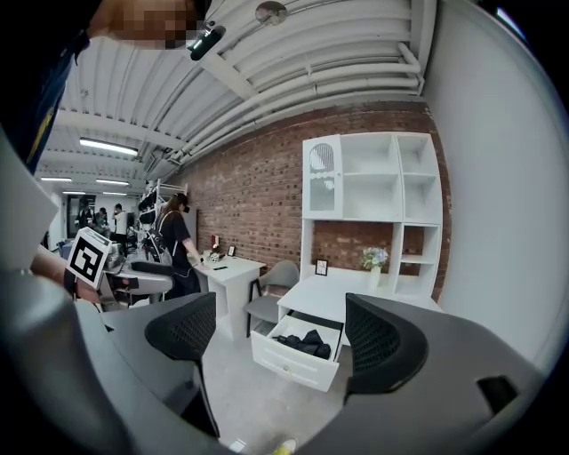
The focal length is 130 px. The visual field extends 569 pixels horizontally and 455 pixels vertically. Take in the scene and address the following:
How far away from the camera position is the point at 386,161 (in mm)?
901

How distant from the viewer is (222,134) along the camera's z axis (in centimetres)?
160.8

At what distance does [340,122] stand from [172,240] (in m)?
2.04

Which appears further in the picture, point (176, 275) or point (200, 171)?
point (200, 171)

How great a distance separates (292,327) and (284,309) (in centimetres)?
13.3

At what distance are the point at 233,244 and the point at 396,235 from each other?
71.95 inches

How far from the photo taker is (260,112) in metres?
1.27

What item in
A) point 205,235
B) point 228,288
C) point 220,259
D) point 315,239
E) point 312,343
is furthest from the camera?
point 205,235

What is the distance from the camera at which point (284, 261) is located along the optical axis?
142.8 cm

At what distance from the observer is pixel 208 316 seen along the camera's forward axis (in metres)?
0.07

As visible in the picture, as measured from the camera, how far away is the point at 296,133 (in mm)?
1357

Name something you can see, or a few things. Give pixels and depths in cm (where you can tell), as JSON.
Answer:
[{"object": "drawer", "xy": [297, 362]}, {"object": "umbrella", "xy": [304, 341], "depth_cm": 55.3}]

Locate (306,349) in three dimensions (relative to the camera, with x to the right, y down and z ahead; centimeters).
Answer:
(11.5, 60.2, 51.4)

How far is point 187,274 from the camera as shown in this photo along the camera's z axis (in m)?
1.16

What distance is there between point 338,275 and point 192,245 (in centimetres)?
138.9

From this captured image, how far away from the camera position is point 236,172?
1.76 meters

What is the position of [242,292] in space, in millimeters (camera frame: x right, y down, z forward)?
(-393, 645, 1197)

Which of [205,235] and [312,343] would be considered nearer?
[312,343]
